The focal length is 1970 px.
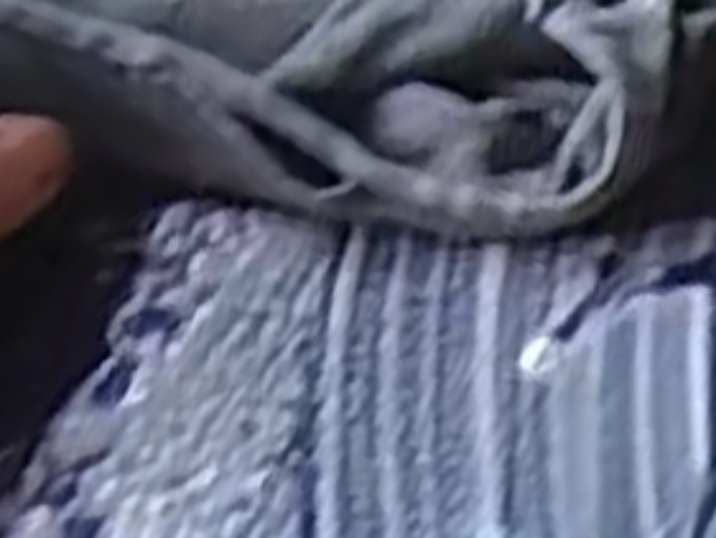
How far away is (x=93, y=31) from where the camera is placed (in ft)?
1.37

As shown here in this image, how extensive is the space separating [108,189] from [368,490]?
9.3 centimetres

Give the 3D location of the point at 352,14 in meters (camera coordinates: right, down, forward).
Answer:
(-0.001, -0.053, 0.412)

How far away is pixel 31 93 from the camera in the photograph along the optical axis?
41.5 centimetres

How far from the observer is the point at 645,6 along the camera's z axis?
0.39 meters

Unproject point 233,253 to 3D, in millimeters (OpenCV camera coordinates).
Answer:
(-25, -3, 407)

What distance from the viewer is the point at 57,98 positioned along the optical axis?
0.42 m

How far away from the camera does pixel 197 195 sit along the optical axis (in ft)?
1.36

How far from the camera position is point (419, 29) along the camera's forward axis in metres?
0.41

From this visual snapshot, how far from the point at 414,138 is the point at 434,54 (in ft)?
0.07

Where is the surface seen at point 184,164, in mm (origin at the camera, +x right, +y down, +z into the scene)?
(-36, -22, 412)

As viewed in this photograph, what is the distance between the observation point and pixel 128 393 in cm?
39.5

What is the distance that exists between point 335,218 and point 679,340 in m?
0.08

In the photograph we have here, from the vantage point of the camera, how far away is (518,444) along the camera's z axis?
368 millimetres

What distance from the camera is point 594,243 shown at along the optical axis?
15.27 inches
